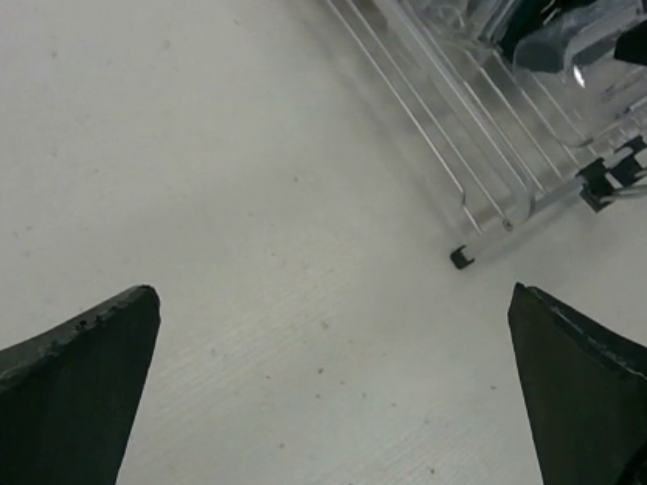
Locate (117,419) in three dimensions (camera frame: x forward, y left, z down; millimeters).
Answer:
(128, 42, 36)

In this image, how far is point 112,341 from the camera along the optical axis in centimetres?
12.4

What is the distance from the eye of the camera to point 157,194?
39.5 centimetres

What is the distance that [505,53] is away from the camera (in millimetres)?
460

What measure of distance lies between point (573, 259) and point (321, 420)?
0.807 ft

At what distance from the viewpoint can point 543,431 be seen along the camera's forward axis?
121 millimetres

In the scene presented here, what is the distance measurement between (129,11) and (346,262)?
0.794 feet

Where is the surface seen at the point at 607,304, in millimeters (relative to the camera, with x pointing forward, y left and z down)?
(468, -226, 49)

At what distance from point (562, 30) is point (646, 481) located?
34.5 cm

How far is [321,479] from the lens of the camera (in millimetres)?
358

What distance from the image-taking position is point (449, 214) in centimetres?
45.6

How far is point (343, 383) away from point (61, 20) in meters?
0.313

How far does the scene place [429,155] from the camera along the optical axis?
0.471 meters

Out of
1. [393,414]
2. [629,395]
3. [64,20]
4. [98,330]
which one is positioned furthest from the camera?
[64,20]

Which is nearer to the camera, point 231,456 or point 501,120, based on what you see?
point 231,456

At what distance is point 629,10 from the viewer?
0.335 meters

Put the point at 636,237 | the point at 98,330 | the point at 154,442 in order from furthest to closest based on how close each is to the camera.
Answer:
the point at 636,237, the point at 154,442, the point at 98,330

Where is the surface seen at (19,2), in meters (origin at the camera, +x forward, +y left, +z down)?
(0.419, 0.208, -0.165)

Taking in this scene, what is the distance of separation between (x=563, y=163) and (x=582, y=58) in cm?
16.6

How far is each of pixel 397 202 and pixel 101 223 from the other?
204mm

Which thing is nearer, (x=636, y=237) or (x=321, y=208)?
(x=321, y=208)

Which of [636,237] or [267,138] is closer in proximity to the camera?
[267,138]

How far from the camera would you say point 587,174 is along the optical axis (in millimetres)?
414
